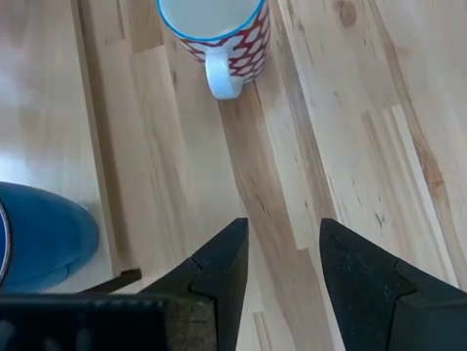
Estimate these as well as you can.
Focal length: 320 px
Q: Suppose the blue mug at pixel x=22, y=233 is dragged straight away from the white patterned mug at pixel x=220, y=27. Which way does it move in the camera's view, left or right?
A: Left
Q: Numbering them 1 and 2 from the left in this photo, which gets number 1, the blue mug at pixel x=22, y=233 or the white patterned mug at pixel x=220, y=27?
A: The blue mug
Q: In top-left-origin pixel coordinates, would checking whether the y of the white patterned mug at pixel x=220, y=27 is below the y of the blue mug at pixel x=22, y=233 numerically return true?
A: Yes
